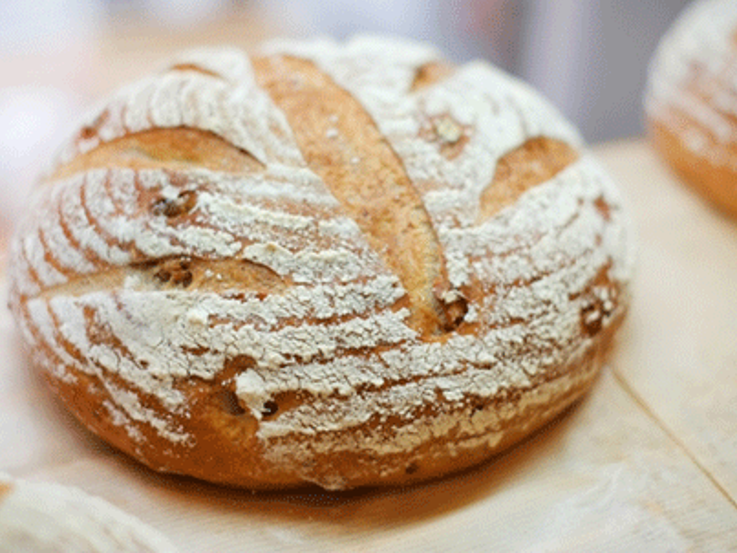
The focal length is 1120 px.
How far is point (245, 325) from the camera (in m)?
0.37
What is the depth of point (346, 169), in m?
0.40
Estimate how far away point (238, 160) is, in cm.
39.9
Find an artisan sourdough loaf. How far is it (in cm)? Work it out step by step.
Location: (319, 268)
Edges: (11, 279), (631, 251)
Span in pixels = sqrt((631 - 11)**2 + (279 - 251)**2) = 621 px
Physical span ~ 21.5 cm
Depth = focal length * physical span / span in pixels = 1120 * 21.5 / 621 = 38.8 cm
